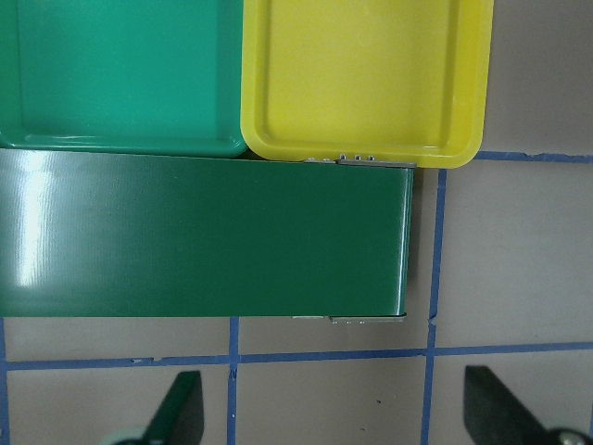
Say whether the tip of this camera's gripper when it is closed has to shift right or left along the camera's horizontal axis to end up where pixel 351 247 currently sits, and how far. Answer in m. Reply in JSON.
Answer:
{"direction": "right", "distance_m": 0.040}

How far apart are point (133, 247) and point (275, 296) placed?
0.454ft

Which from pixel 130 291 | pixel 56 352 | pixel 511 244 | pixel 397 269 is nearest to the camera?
pixel 130 291

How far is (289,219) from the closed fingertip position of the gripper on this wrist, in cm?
25.8

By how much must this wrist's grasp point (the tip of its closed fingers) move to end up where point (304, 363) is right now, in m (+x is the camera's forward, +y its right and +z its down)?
(0.346, -0.005, 0.108)

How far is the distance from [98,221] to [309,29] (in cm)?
29.0

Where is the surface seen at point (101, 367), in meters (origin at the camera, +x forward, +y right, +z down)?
(0.473, -0.217, 0.159)

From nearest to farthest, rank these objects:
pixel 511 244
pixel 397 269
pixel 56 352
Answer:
pixel 397 269, pixel 56 352, pixel 511 244

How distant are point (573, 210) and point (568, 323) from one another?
0.145 metres

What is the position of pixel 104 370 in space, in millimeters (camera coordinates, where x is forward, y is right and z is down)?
(474, -214, 163)

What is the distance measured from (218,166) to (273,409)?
0.973 feet

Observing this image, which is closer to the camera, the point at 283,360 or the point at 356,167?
the point at 356,167

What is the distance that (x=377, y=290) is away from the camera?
1.413 feet

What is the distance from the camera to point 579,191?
0.531 metres

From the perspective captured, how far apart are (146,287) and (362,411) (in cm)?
30.3

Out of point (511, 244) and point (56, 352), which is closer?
point (56, 352)

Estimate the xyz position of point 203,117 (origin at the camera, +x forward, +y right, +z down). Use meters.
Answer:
(0.455, -0.100, -0.111)

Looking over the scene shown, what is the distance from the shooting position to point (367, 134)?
1.588 ft

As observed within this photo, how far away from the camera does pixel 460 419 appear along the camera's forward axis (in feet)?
1.787

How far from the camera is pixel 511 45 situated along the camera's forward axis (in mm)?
498

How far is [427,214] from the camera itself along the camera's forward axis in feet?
1.661

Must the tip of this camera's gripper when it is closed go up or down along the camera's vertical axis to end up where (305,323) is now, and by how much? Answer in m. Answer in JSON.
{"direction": "down", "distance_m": 0.059}

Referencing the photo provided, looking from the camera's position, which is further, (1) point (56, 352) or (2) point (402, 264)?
(1) point (56, 352)

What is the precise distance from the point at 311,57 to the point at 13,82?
300 millimetres

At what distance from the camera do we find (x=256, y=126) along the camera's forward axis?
1.441 ft

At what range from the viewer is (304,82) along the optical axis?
467 millimetres

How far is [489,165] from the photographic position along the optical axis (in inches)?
20.11
